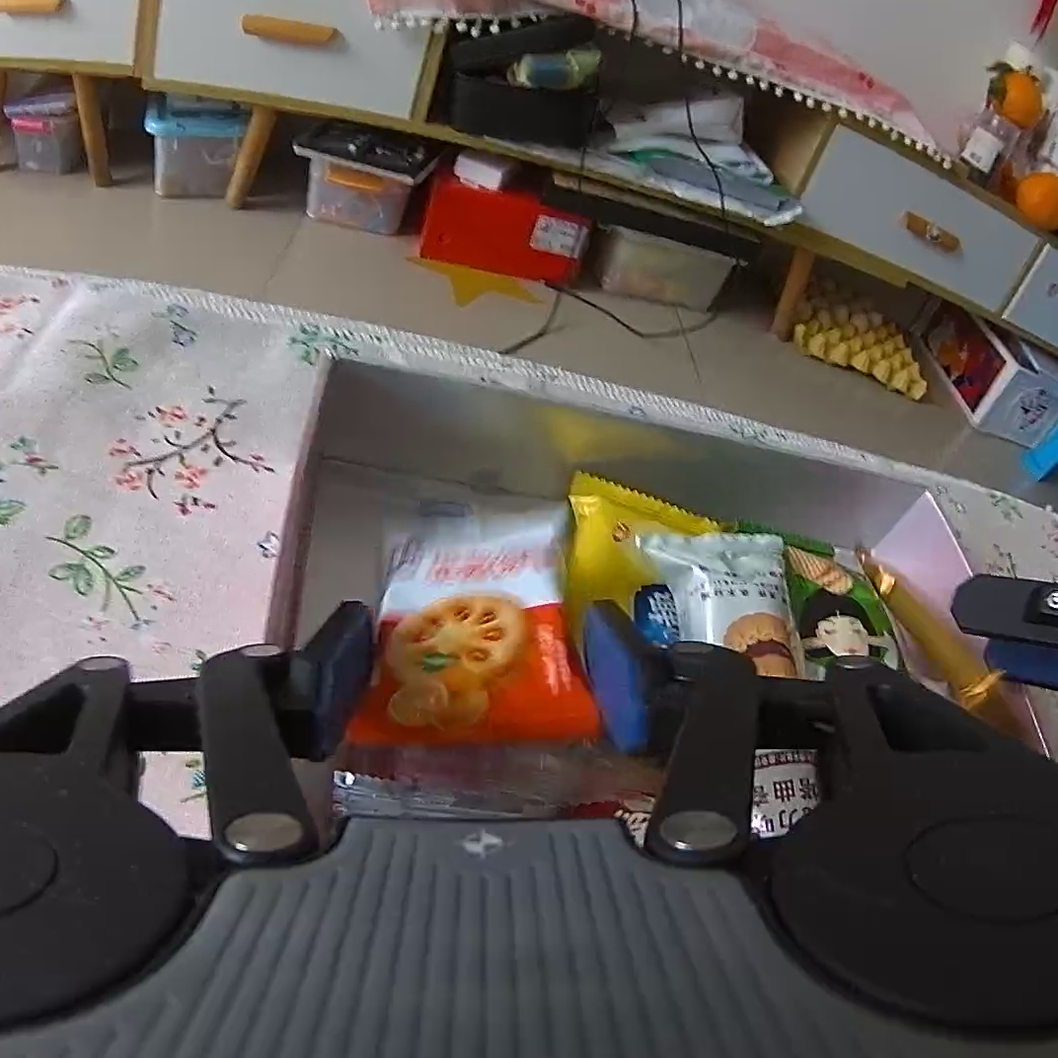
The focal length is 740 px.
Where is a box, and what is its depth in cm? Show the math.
Location: (504, 231)
Edge pixels: (427, 209), (586, 246)
Apparent size = √((586 - 427)² + (246 - 209)²) = 163 px
Real size ≈ 18.4 cm
Distance from the camera = focal length × real size / apparent size = 740 × 18.4 / 163 = 83.5 cm
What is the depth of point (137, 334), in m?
0.214
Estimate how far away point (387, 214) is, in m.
0.812
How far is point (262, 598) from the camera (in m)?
0.165
